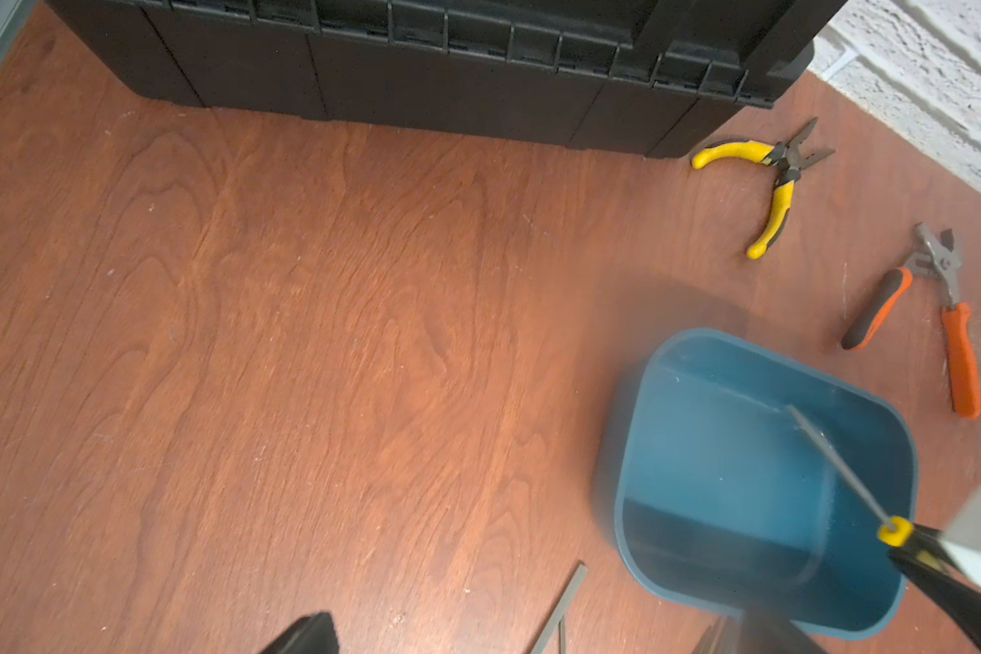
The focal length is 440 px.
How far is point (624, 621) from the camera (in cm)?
33.0
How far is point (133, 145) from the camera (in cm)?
26.8
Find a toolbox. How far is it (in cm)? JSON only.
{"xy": [399, 42], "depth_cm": 21.5}
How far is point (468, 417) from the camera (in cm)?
31.1
